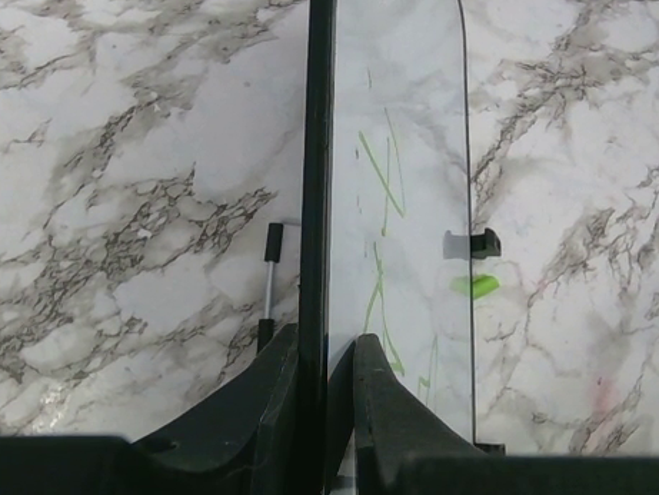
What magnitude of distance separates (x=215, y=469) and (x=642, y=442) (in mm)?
494

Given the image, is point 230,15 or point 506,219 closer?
point 230,15

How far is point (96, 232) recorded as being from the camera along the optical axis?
349 millimetres

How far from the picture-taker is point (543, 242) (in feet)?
1.506

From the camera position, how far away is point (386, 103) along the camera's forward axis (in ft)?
0.638

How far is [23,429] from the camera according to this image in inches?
12.30

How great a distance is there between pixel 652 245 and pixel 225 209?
0.385 metres

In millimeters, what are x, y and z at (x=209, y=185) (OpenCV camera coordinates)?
(-80, -41, 378)

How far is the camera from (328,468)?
0.113 meters

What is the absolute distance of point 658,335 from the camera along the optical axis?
47.8 centimetres

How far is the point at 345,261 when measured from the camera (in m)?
0.139

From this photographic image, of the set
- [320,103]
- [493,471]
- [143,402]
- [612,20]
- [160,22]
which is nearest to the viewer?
[493,471]

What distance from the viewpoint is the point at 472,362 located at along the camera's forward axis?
0.402 m

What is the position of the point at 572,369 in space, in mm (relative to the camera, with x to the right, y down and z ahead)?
(197, 99, 441)

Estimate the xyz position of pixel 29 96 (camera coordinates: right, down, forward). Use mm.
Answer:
(-185, -93, 355)

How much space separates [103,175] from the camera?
14.09 inches

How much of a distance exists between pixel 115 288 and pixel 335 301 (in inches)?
9.95

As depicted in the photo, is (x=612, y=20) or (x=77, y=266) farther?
(x=612, y=20)

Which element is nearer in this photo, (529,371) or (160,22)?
(160,22)

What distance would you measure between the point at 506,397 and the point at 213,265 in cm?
23.8

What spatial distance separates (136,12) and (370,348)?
0.349 m

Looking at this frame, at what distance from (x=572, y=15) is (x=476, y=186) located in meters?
0.219

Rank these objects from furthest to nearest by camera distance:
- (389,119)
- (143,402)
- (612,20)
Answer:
(612,20)
(143,402)
(389,119)
